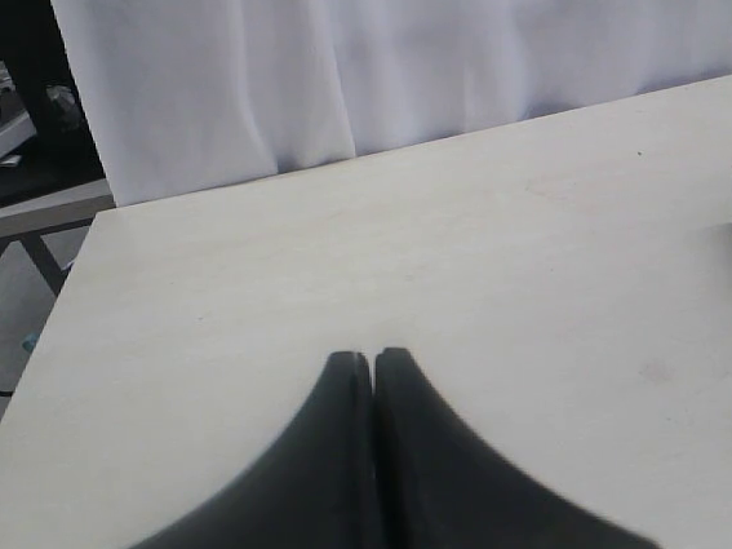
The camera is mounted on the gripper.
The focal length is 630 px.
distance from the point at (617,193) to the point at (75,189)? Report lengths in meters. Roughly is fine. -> 0.57 meters.
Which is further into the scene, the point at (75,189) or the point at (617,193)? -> The point at (75,189).
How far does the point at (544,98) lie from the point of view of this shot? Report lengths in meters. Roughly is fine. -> 0.70 meters.
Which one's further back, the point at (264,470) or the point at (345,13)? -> The point at (345,13).
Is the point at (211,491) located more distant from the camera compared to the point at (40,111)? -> No.
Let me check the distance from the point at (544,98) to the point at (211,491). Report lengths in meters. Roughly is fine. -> 0.55 meters.
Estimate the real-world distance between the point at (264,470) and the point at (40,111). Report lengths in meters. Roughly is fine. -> 0.77 meters.
